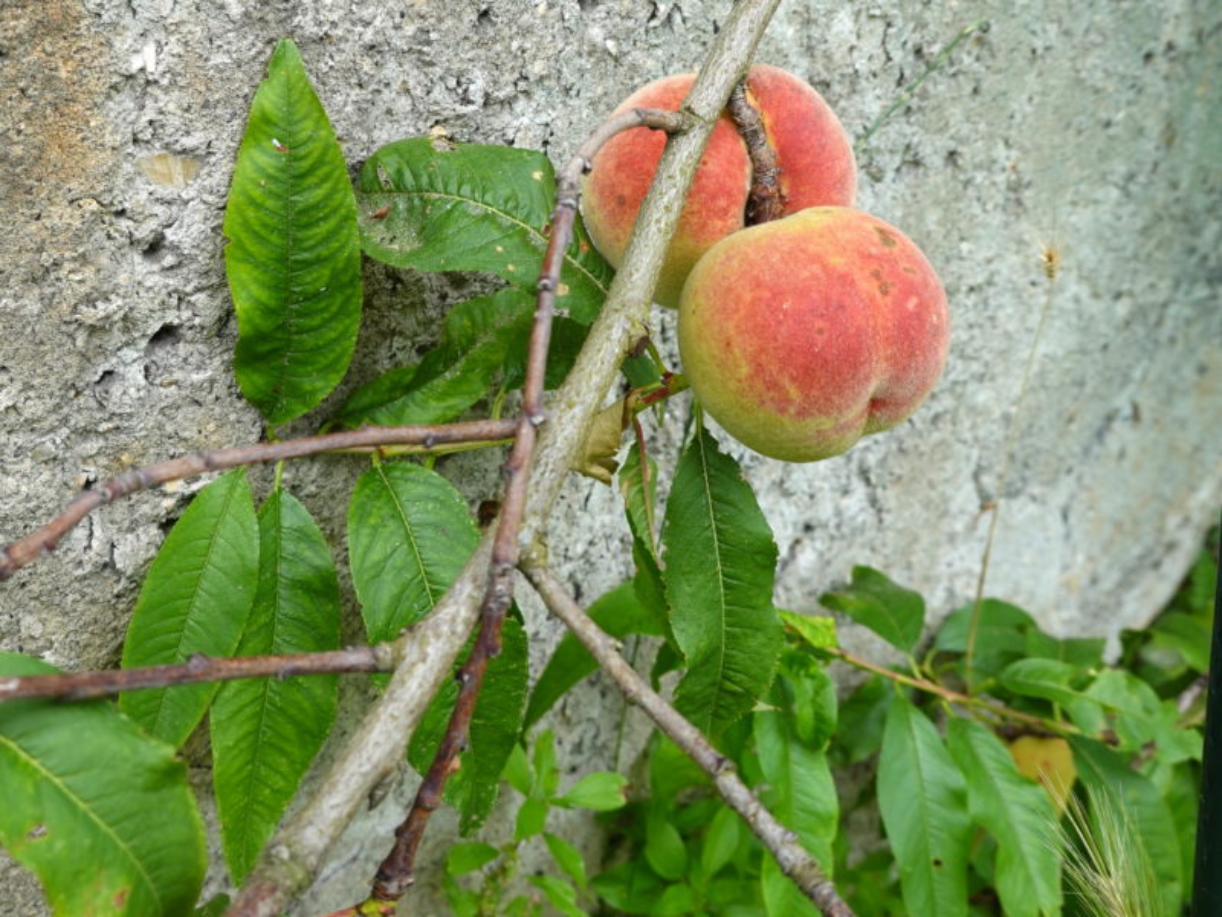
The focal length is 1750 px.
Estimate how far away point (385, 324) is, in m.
0.49
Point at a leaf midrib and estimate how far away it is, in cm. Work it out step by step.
Position in the image: (718, 573)
Edge pixels: (703, 433), (715, 714)
Size in pixels = √((715 − 703)² + (714 − 433)²) = 281 px
Real size ≈ 7.6 cm
Distance from the camera = focal length × real size ÷ size in pixels = 1750 × 7.6 ÷ 281 = 47.3 cm
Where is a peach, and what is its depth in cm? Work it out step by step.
Position in the image: (720, 168)
Edge pixels: (585, 217), (839, 126)
Size in pixels = √((839 − 585)² + (217 − 126)²) = 270 px
Real size ≈ 7.2 cm
Distance from the camera = focal length × real size ÷ size in pixels = 1750 × 7.2 ÷ 270 = 46.7 cm
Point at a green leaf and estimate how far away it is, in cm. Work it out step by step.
Position in the image: (277, 706)
Edge pixels: (240, 881), (304, 508)
Size in pixels = √((304 − 240)² + (881 − 508)²) = 378 px
Real size ≈ 9.6 cm
Distance from the camera = focal length × real size ÷ size in pixels = 1750 × 9.6 ÷ 378 = 44.4 cm
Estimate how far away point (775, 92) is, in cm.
46.9
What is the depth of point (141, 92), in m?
0.43
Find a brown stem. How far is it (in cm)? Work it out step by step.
Position in the image: (512, 506)
Edge pixels: (396, 897), (616, 115)
Size in pixels = √((616 − 396)² + (897 − 115)²) = 812 px
Real size ≈ 17.1 cm
Distance from the camera = focal length × real size ÷ size in pixels = 1750 × 17.1 ÷ 812 = 36.9 cm
